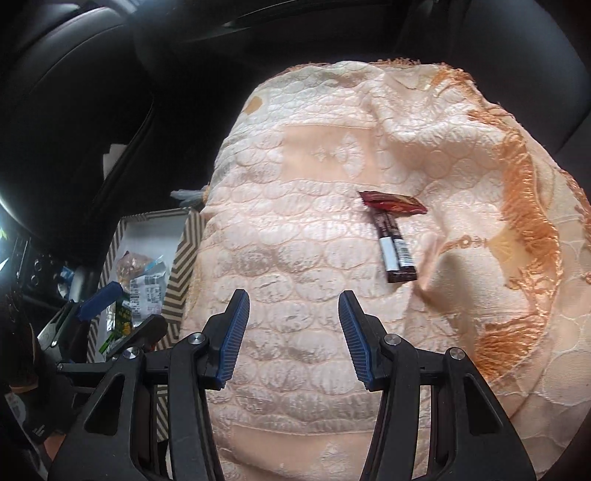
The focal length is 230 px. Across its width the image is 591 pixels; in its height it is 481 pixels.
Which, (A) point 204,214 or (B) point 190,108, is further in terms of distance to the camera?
(B) point 190,108

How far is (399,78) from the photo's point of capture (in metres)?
0.327

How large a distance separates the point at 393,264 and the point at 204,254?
0.213m

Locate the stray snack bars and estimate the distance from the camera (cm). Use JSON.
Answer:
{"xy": [394, 237], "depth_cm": 19.7}

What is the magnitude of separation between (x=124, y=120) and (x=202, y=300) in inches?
18.52

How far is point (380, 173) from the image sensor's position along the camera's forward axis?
29.1 cm

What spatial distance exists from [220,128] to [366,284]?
726mm

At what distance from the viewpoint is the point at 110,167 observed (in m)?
0.360

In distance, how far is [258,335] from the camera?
196 millimetres

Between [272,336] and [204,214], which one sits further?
[204,214]

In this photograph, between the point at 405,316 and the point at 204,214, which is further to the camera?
the point at 204,214

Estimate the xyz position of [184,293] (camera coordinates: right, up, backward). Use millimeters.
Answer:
(-139, -66, -257)

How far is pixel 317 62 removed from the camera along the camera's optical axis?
1.325 ft

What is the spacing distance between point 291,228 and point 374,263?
90 millimetres

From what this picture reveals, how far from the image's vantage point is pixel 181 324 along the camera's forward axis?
0.241m

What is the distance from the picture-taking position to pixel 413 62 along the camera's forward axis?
33.6cm

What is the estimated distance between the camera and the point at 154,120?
460 millimetres

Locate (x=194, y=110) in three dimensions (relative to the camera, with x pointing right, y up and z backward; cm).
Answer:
(-32.5, 42.2, -60.2)
